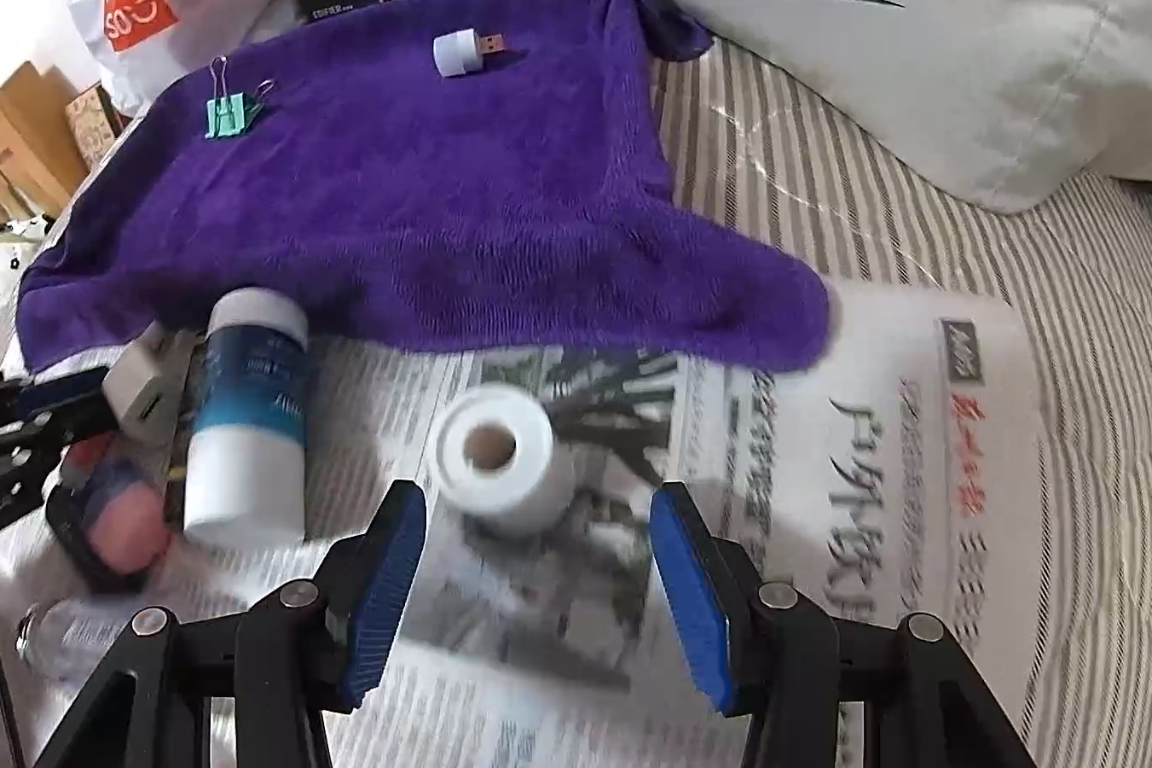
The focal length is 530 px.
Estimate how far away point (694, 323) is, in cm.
13.5
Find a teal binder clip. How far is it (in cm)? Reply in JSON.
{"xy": [230, 115], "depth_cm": 25.7}
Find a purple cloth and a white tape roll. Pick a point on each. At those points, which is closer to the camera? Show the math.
Purple cloth: pixel (420, 208), depth ~ 19.1 cm
White tape roll: pixel (500, 466), depth ~ 11.6 cm
Compare the depths: 11.6 < 19.1
Answer: white tape roll
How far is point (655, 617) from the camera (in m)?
0.113
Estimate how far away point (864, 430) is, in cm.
12.1
